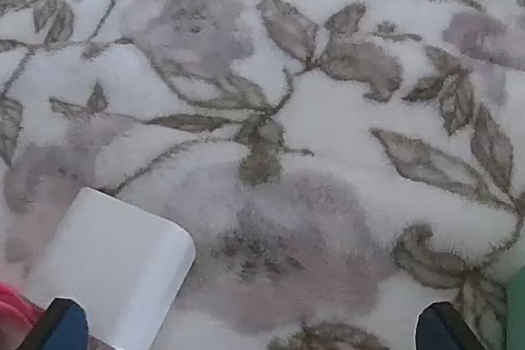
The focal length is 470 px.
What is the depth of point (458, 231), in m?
0.143
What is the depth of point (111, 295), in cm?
12.5
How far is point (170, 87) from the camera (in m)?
0.193
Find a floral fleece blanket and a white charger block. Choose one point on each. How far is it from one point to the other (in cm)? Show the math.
Floral fleece blanket: pixel (377, 94), depth ~ 18.5 cm
White charger block: pixel (121, 261), depth ~ 12.9 cm
Difference in the image plane ~ 10.5 cm
Depth difference = 18.5 - 12.9 = 5.6 cm
Distance = sqrt(difference in the image plane**2 + depth difference**2) = sqrt(10.5**2 + 5.6**2) = 11.9 cm
